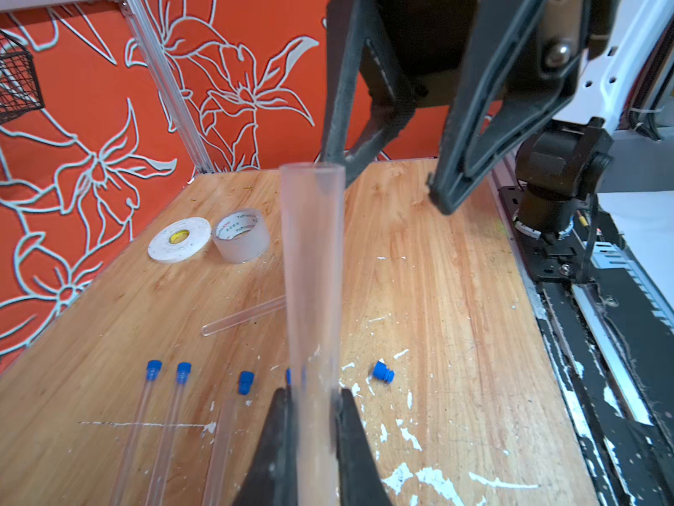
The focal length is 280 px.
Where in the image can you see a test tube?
[311, 262]

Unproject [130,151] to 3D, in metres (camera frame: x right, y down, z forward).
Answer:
(-0.470, -0.217, 0.612)

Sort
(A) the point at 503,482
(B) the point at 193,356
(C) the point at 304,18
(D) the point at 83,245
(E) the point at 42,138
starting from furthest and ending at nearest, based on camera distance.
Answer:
(C) the point at 304,18, (D) the point at 83,245, (E) the point at 42,138, (B) the point at 193,356, (A) the point at 503,482

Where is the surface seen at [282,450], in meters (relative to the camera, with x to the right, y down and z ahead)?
(-0.012, 0.042, 0.065)

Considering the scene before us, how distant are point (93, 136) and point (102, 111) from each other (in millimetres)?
57

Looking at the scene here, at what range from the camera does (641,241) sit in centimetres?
39.2

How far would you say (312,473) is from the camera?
0.078 meters

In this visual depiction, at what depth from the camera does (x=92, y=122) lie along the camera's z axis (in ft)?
1.738

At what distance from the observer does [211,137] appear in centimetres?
78.3

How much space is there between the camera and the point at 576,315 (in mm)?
338

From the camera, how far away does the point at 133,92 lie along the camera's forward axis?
61.3cm

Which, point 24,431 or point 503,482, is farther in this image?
point 24,431

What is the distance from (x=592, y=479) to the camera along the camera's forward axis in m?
0.241

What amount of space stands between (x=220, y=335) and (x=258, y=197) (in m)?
0.334

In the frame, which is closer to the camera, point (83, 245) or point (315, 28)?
point (83, 245)

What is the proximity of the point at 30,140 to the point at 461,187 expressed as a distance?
0.664 m

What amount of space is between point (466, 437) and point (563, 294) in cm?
20.9

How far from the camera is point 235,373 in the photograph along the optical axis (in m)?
0.341
